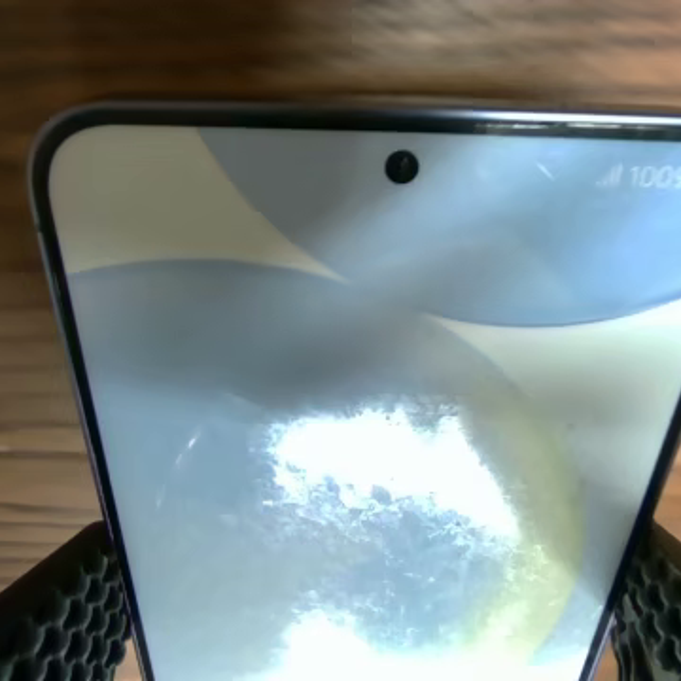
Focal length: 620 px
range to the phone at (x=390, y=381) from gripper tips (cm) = 3.8
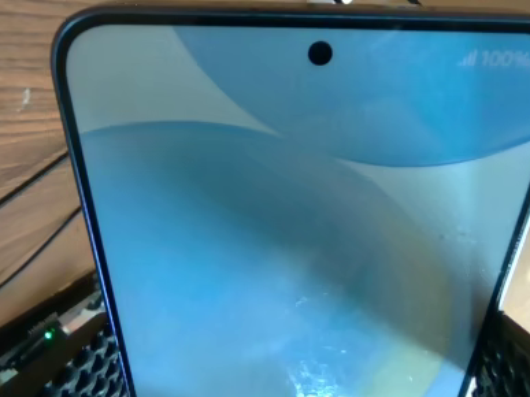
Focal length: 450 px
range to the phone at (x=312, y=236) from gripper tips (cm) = 3.2
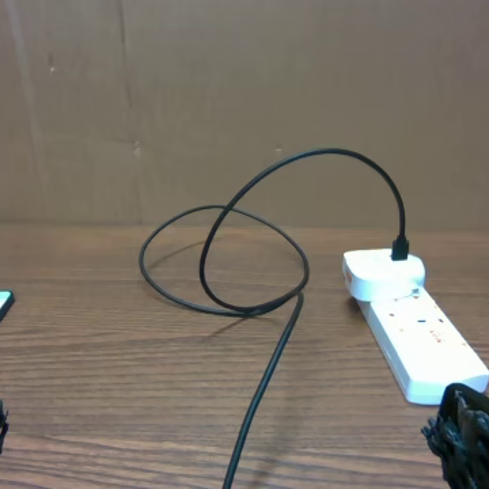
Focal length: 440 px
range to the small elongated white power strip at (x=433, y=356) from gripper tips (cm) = 29.7
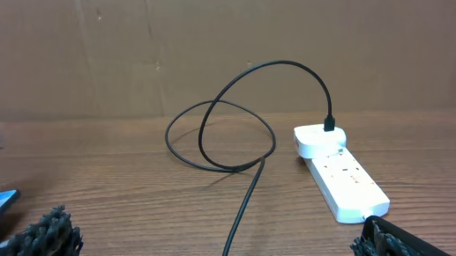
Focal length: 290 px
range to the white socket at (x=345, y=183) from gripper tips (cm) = 29.1
